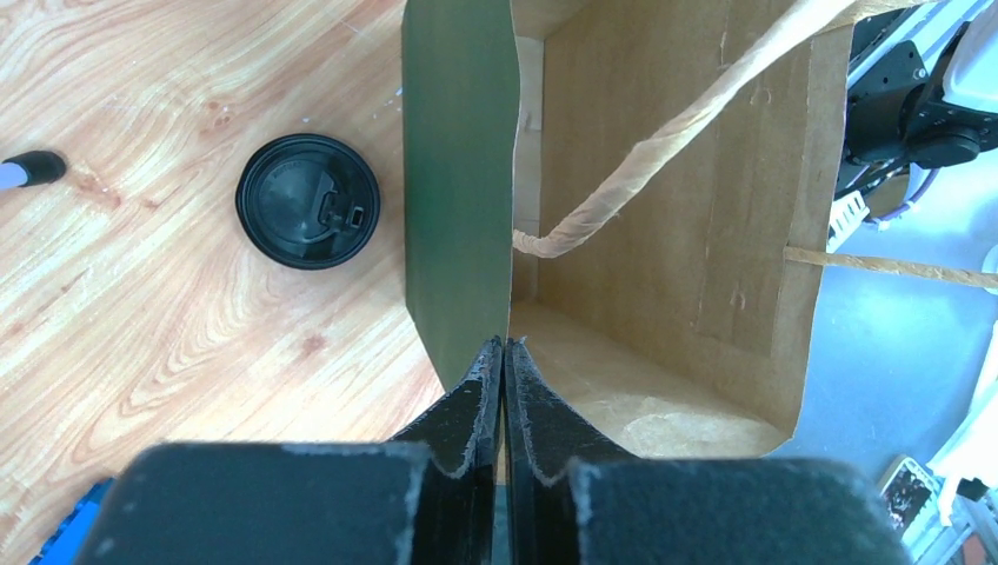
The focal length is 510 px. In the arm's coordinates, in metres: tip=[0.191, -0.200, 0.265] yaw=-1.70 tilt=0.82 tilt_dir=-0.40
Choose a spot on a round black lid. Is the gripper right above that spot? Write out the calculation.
Round black lid: at (308, 200)
Where the gripper would land: (471, 320)
Gap right in the image ≈ -0.074 m
Gap up in the image ≈ 0.053 m
Image right, in the arm's axes = (cos(yaw), sin(yaw)) = (cos(-1.70), sin(-1.70)) = (-0.129, -0.992)
Image up, in the arm's axes = (-sin(yaw), cos(yaw)) = (0.992, -0.129)
Move = gap right × image right + gap up × image up = -0.074 × (-0.129, -0.992) + 0.053 × (0.992, -0.129) = (0.062, 0.067) m
Goal = tip + move = (0.191, -0.200) + (0.062, 0.067) = (0.253, -0.133) m
Length of the move = √(0.062² + 0.067²) = 0.091 m
Lined up (within 0.02 m)? 0.091 ≥ 0.02, so no
